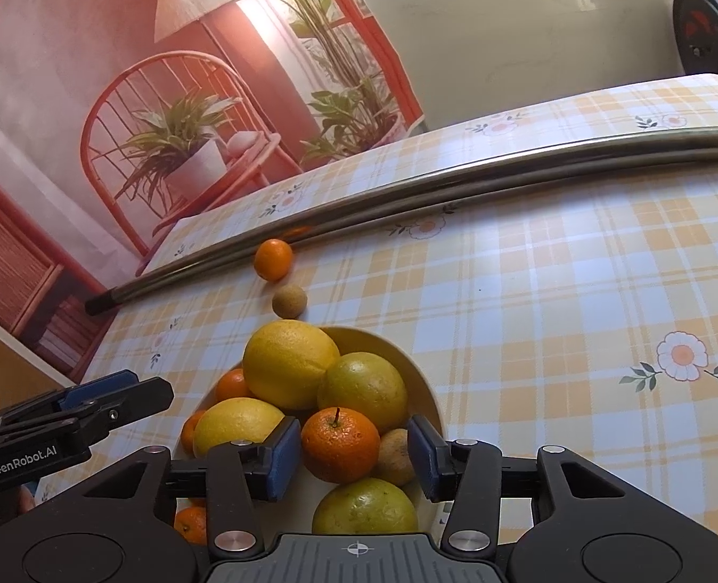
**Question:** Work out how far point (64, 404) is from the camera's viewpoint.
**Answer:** Looks like 19.5 centimetres.

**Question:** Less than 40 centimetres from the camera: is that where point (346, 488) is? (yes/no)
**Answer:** yes

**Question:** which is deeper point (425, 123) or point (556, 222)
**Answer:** point (425, 123)

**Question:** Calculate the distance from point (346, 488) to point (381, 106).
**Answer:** Straight line: 111.0 centimetres.

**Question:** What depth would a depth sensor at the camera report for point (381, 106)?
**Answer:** Its depth is about 107.2 centimetres.

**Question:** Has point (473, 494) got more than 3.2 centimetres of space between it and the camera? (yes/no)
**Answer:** yes

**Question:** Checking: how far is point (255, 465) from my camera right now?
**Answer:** Roughly 8.9 centimetres from the viewpoint.

